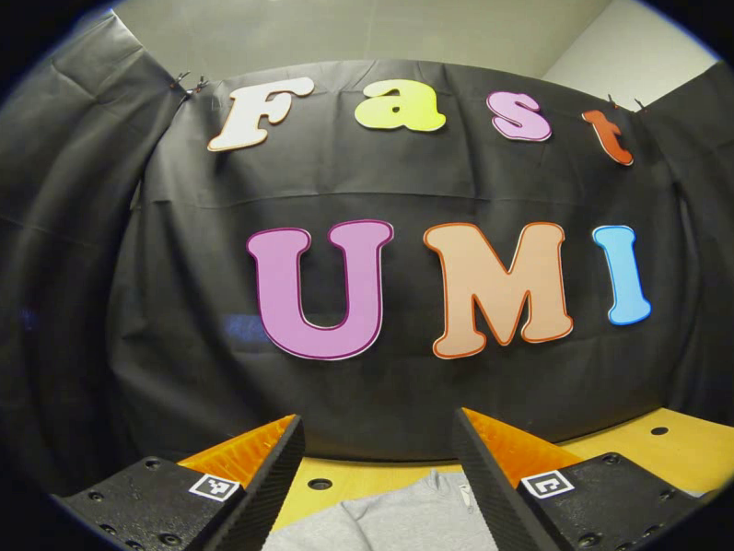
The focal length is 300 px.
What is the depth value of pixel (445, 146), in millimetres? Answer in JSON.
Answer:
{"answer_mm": 678}
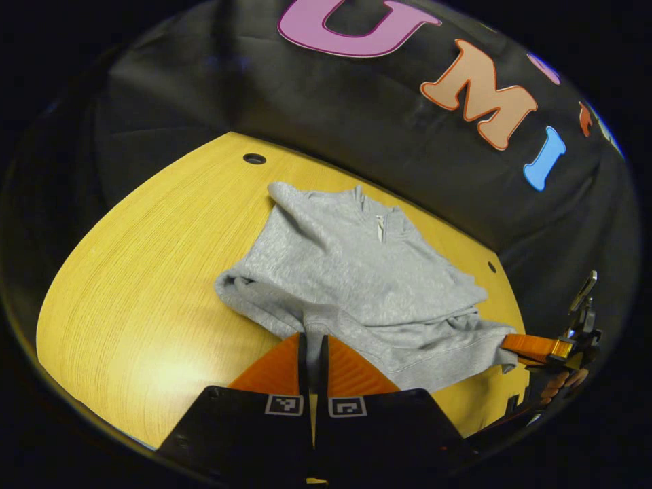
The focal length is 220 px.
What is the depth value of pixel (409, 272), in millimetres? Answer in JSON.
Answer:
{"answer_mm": 341}
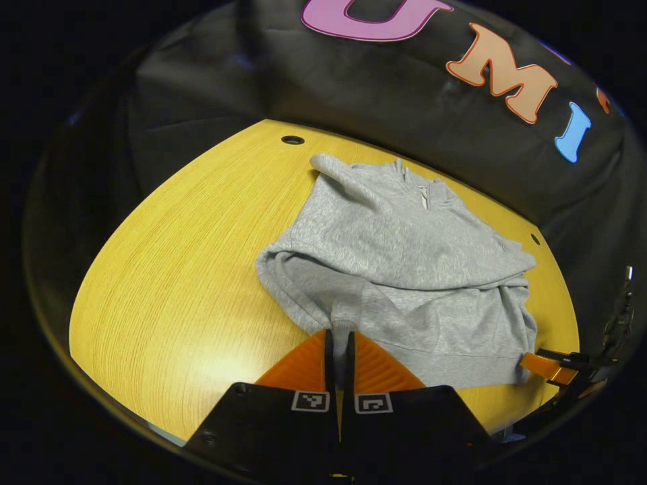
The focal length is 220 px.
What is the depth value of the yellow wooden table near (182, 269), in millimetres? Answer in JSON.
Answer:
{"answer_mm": 202}
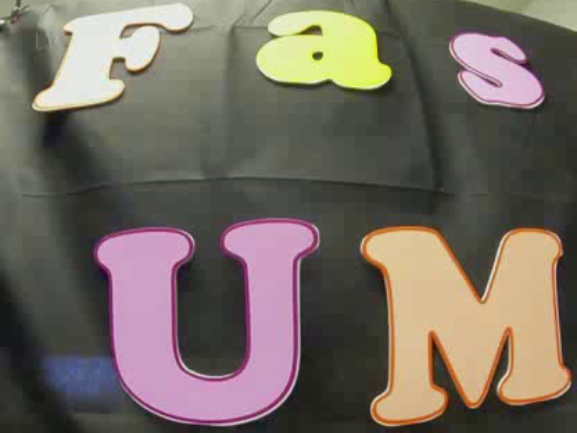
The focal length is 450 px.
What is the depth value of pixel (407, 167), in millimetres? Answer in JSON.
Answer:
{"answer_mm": 721}
